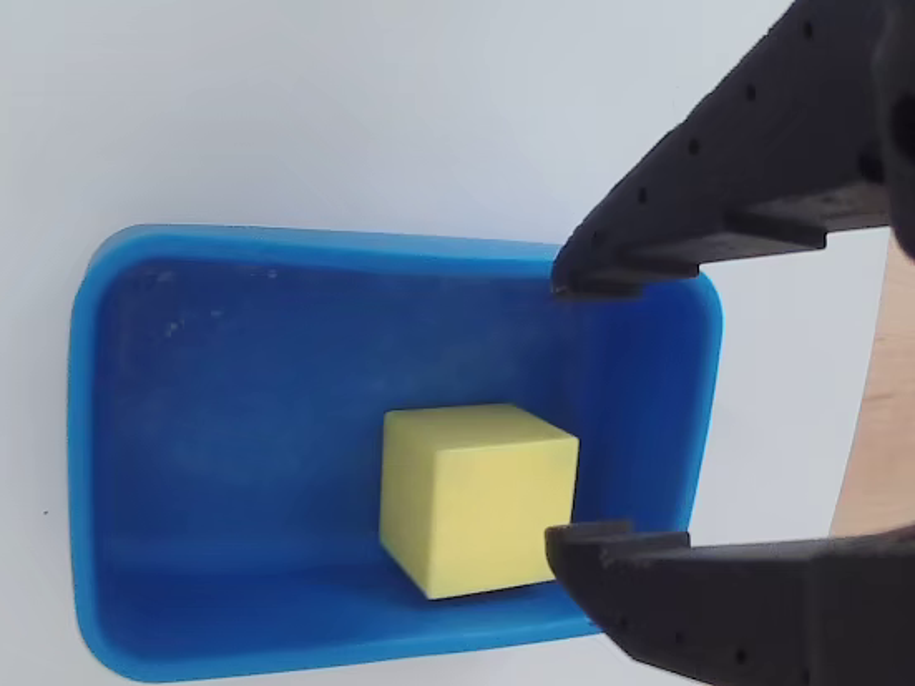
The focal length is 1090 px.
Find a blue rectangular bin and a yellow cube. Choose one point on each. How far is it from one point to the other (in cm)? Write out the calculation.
Blue rectangular bin: pixel (244, 356), depth ≈ 24.8 cm
Yellow cube: pixel (477, 477), depth ≈ 23.9 cm
Gap in the image plane ≈ 5.9 cm
Depth gap = 24.8 − 23.9 = 0.9 cm
Total distance = √(gap in the image plane² + depth gap²) = √(5.9² + 0.9²) = 6.0 cm
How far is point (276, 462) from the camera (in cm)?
26.0
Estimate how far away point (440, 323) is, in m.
0.264
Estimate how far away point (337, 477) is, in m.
0.267
